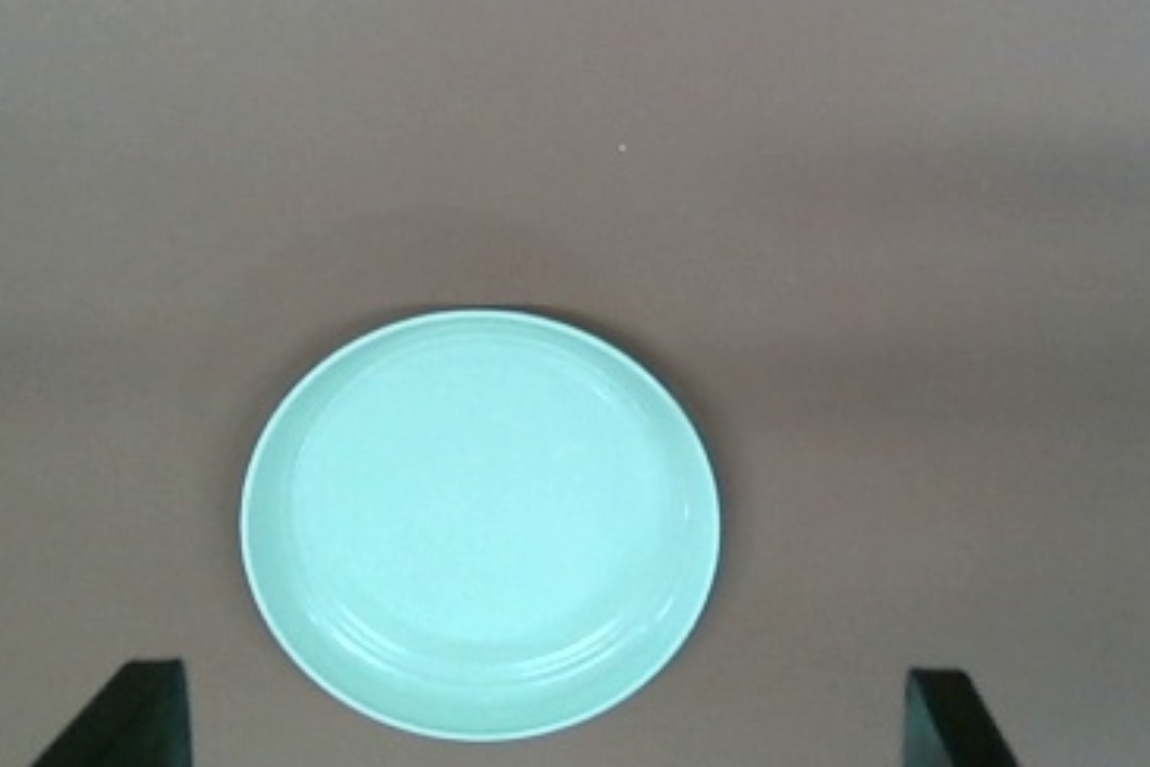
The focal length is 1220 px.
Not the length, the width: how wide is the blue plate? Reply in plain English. In reality, the blue plate is 19.5 cm wide.
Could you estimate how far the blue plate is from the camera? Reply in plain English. The estimated depth of the blue plate from the camera is 52.4 cm.
